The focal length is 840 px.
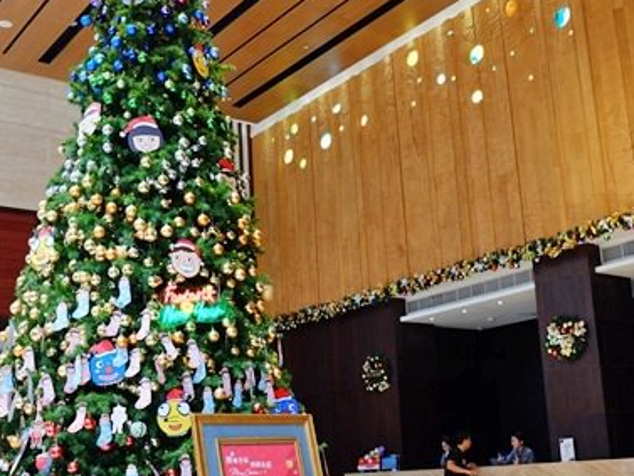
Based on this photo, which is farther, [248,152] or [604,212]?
[248,152]

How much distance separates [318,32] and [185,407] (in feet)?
28.3

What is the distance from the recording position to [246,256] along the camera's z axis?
4.93 m

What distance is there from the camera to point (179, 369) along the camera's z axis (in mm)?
4397

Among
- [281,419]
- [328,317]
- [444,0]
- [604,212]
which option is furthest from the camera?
[328,317]

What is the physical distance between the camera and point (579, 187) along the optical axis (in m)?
9.89

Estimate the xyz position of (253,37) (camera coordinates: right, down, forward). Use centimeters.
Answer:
(-90, -280, 1203)

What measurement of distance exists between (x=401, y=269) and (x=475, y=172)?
1866 millimetres

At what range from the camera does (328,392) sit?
44.9 feet

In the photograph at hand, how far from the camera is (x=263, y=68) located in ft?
42.6

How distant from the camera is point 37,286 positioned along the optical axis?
15.3ft

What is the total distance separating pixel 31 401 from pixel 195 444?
123 centimetres

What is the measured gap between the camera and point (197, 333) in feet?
14.8

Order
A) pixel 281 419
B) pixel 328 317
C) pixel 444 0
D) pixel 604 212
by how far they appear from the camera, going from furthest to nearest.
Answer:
pixel 328 317
pixel 444 0
pixel 604 212
pixel 281 419

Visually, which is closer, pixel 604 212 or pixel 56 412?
pixel 56 412

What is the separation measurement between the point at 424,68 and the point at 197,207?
26.1 feet

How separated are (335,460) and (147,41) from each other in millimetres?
9590

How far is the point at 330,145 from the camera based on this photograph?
13.6m

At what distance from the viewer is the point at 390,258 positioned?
1236cm

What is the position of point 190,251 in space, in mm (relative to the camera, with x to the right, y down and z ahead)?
(-685, 75, 4584)

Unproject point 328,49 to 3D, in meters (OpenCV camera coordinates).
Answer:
(0.18, -2.77, 12.60)

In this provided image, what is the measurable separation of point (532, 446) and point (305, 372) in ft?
13.1

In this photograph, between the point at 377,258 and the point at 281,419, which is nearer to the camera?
the point at 281,419
